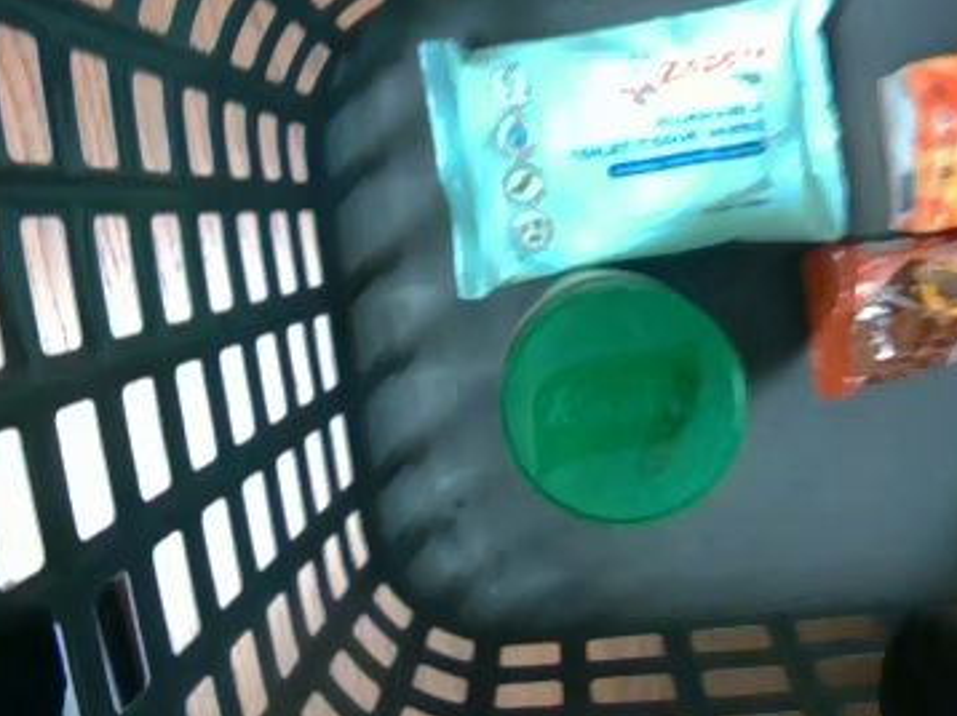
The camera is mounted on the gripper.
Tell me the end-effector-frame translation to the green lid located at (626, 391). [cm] Measured from the fingertips in the gripper's own frame, the green lid located at (626, 391) lies 4.4 cm to the right, 4.0 cm down and 13.2 cm forward.
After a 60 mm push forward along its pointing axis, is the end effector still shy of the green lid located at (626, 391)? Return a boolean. True
